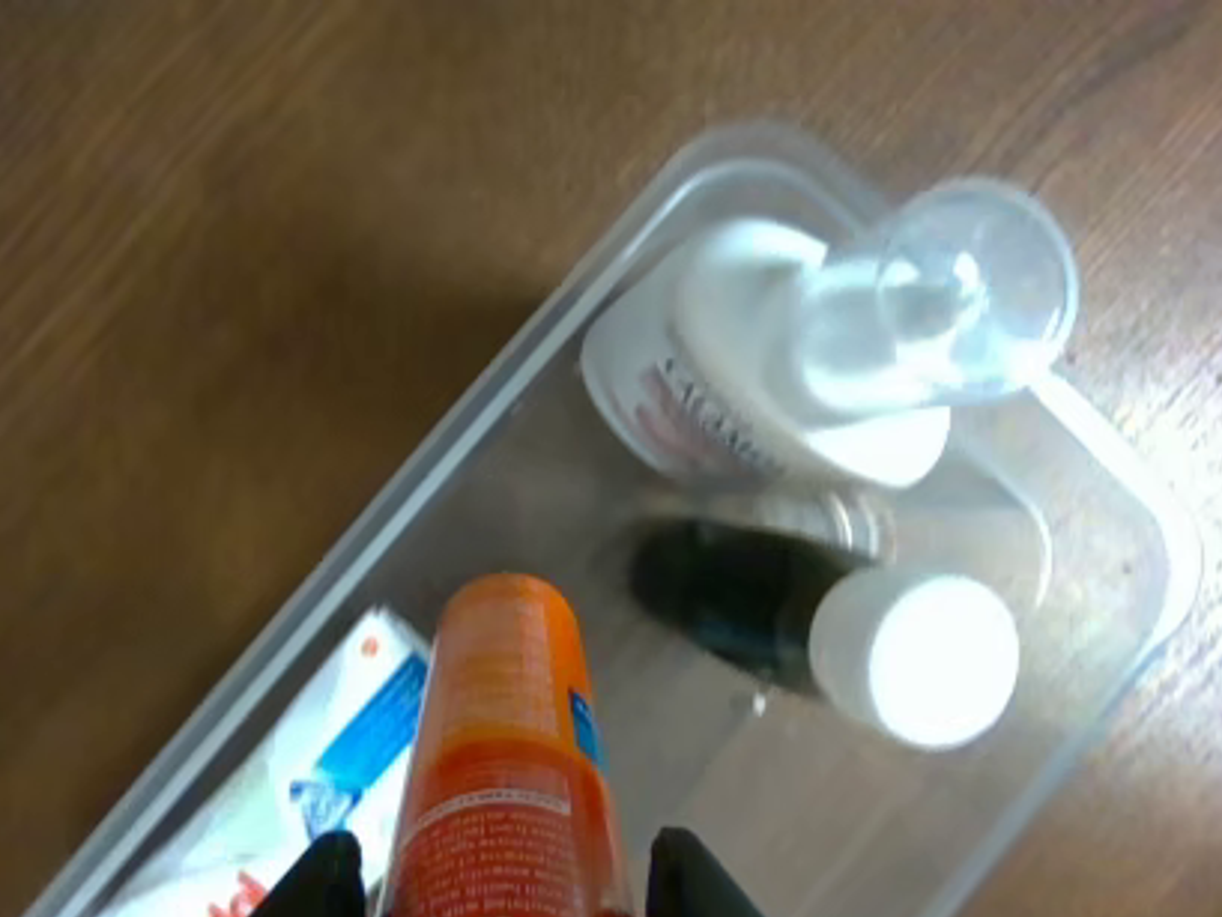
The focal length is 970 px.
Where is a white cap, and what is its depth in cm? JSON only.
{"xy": [915, 631], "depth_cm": 16.2}
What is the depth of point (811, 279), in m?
0.153
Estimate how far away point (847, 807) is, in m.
0.288
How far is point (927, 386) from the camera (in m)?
0.137
